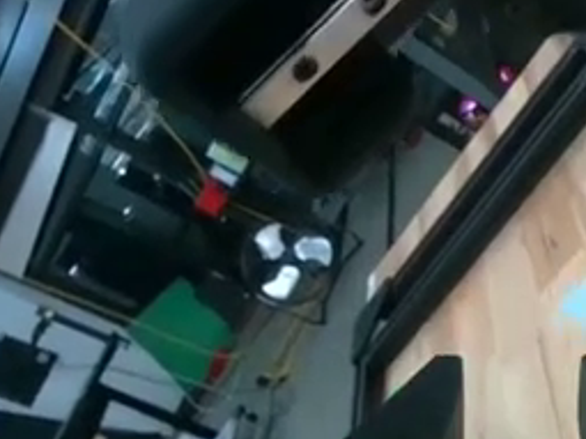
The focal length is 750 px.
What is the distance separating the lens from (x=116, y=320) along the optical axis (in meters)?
5.043

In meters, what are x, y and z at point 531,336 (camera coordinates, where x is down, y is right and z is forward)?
(0.068, 0.139, 0.416)

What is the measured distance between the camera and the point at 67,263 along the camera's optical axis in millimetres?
5045

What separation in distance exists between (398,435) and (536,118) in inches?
19.86

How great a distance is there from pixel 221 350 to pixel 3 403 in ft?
4.164

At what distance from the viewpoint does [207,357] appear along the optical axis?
16.235ft

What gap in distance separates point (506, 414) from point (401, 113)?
10.81 inches

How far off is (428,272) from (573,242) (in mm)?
176

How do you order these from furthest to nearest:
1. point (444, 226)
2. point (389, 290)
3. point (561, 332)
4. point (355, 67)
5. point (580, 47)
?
point (389, 290)
point (444, 226)
point (580, 47)
point (561, 332)
point (355, 67)

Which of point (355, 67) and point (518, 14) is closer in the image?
point (518, 14)

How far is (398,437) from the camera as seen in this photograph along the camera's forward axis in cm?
7.6

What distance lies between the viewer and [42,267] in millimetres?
5082

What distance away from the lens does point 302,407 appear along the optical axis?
407.4cm

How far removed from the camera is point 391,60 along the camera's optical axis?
0.556 ft

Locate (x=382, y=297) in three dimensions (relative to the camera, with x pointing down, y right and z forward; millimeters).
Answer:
(68, 79, 648)

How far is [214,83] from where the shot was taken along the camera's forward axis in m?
0.161

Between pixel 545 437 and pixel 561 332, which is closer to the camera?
pixel 545 437

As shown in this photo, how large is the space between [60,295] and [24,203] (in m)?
0.618

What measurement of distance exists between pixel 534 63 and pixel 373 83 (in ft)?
1.726

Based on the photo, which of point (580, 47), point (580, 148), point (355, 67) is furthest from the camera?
point (580, 47)

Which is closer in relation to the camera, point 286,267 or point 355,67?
point 355,67

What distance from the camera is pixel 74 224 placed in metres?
4.942

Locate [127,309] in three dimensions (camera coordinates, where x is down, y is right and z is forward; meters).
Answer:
(0.583, -1.025, 5.088)
